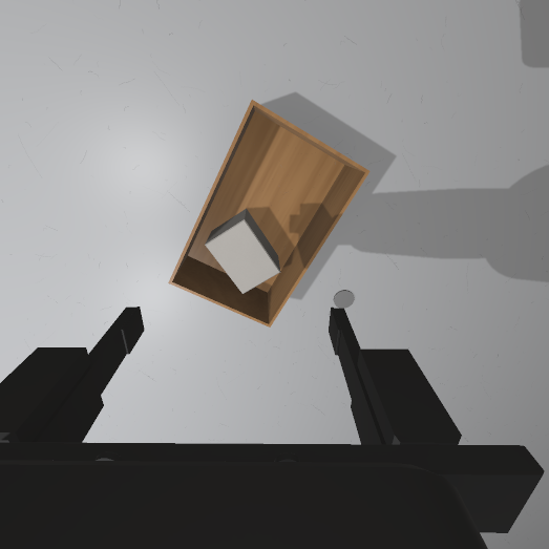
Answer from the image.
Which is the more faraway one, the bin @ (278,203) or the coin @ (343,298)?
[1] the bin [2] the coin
2
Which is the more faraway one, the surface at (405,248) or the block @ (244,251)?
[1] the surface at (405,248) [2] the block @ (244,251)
1
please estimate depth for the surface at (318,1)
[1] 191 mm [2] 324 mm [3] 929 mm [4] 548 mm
1
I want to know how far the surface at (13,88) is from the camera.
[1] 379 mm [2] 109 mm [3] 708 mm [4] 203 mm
4
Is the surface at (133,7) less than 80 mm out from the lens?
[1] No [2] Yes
1
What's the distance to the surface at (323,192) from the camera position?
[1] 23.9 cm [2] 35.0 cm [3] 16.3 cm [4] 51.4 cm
1
